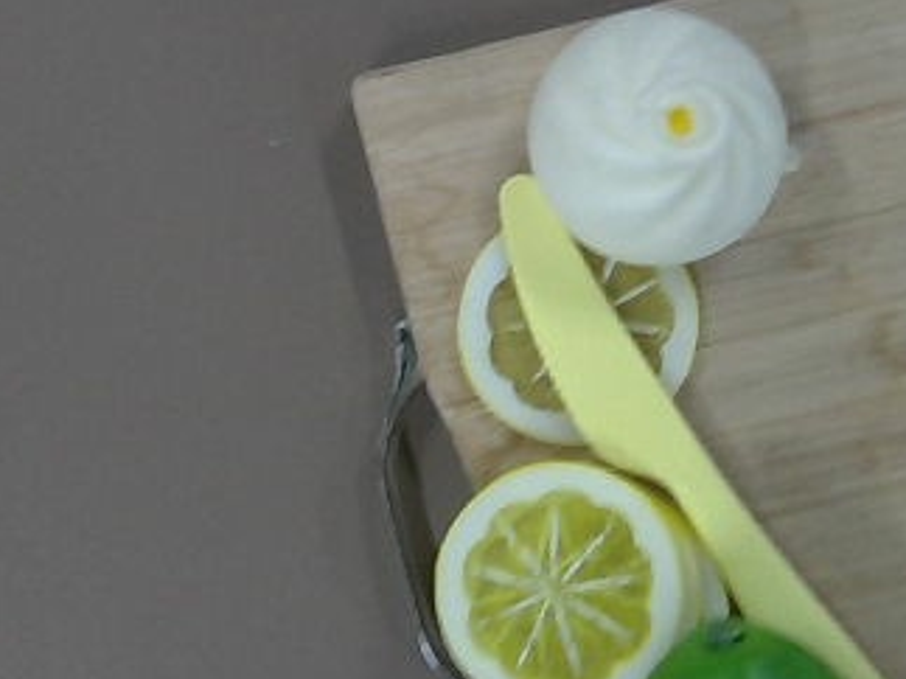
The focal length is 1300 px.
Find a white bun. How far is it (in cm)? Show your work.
Pixel: (660, 136)
Edge pixels: (590, 25), (729, 246)
Size in pixels = √((729 − 590)² + (246 − 25)²) = 261 px
True size ≈ 5.9 cm
Depth = focal length × true size ÷ size in pixels = 1300 × 5.9 ÷ 261 = 29.4 cm
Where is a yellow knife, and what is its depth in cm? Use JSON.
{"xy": [654, 439], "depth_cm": 31.2}
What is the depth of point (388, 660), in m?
0.33
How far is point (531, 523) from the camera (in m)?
0.30
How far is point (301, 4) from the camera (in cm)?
33.8
